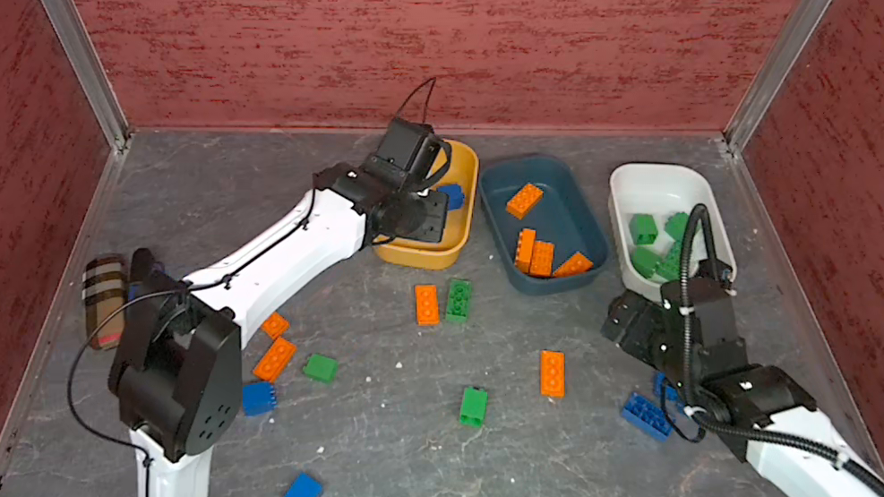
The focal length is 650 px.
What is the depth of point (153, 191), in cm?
115.3
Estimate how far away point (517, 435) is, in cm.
88.0
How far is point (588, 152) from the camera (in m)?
1.217
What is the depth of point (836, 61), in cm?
101.3
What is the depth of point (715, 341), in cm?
63.3
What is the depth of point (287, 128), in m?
1.275
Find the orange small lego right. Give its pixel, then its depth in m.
(542, 264), 1.041 m
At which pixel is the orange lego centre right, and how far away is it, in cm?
(578, 263), 104.3 cm
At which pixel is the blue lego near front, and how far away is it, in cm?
(303, 492), 83.3 cm
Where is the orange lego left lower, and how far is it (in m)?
(271, 364), 0.936 m
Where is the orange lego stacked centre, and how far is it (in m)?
(524, 245), 1.047 m
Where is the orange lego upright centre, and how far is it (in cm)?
(428, 309), 99.4 cm
